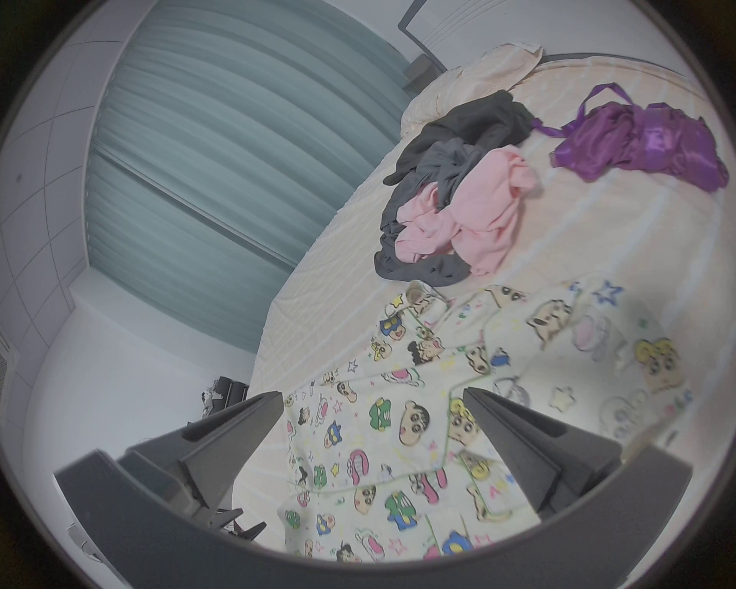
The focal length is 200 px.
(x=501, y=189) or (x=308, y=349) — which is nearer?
(x=501, y=189)

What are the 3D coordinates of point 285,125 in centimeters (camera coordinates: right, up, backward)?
(-52.3, 107.2, -97.2)

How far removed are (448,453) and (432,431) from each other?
3.2 centimetres

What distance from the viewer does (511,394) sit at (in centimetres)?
14.3

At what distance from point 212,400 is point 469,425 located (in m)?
2.61

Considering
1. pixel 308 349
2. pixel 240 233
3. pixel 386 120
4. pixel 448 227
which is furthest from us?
pixel 240 233

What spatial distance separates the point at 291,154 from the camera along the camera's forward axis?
1101 mm

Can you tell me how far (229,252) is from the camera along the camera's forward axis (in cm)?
145.9

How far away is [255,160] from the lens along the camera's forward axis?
3.546 feet

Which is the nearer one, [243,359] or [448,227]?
[448,227]

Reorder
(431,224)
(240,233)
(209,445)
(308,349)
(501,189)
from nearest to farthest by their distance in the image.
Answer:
1. (209,445)
2. (501,189)
3. (431,224)
4. (308,349)
5. (240,233)

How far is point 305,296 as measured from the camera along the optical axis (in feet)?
2.69

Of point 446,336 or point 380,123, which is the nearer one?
point 446,336

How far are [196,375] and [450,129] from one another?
293.5cm

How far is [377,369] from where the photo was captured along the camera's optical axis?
0.969 ft

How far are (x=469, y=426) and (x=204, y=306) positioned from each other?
95.89 inches

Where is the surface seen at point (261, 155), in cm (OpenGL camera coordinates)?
(-70.9, 93.0, -106.5)

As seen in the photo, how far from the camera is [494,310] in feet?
0.61

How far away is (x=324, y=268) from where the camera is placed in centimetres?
78.8

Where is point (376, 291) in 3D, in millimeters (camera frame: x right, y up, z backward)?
(20, 6, -418)

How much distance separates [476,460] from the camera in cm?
13.7

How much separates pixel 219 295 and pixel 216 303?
0.14 meters

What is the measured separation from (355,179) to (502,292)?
135.9 cm
